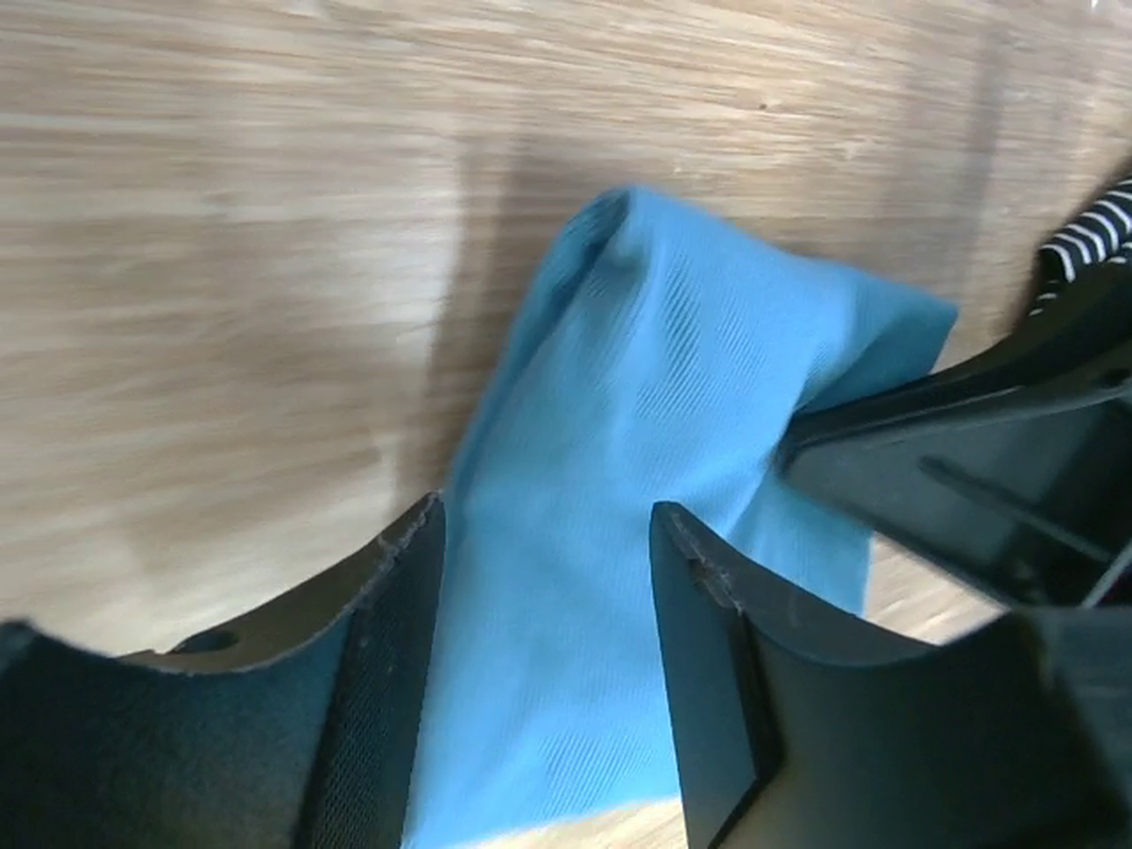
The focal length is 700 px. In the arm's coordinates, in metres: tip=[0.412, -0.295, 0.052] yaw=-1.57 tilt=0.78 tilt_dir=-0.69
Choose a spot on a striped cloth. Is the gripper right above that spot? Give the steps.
Striped cloth: at (1099, 237)
Spot straight below the gripper: (534, 501)
Error right in the picture ~ 0.282 m
Error up in the picture ~ 0.055 m
Picture right, in the arm's axes = (cos(yaw), sin(yaw)) = (cos(-1.57), sin(-1.57)) = (0.001, -1.000)
Picture up, in the arm's axes = (-sin(yaw), cos(yaw)) = (1.000, 0.001)
Move = error right * picture right + error up * picture up = 0.282 * (0.001, -1.000) + 0.055 * (1.000, 0.001) = (0.055, -0.282) m
New position = tip + move = (0.412, -0.295) + (0.055, -0.282) = (0.467, -0.577) m
Distance to move = sqrt(0.055**2 + (-0.282)**2) = 0.287 m
Lined up (within 0.02 m)? 0.287 >= 0.02, so no
